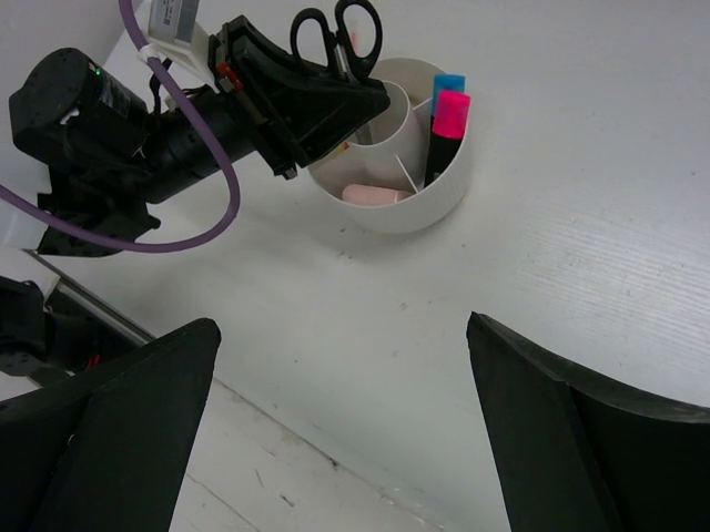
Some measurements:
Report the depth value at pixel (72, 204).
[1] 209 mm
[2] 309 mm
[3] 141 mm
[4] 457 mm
[2] 309 mm
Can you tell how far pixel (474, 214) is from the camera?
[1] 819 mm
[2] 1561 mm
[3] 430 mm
[3] 430 mm
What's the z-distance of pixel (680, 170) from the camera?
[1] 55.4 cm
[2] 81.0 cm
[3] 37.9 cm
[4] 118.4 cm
[3] 37.9 cm
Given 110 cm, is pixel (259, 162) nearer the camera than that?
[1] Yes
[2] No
[1] Yes
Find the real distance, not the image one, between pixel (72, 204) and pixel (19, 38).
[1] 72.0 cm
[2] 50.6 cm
[2] 50.6 cm
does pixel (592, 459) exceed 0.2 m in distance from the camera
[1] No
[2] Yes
[1] No
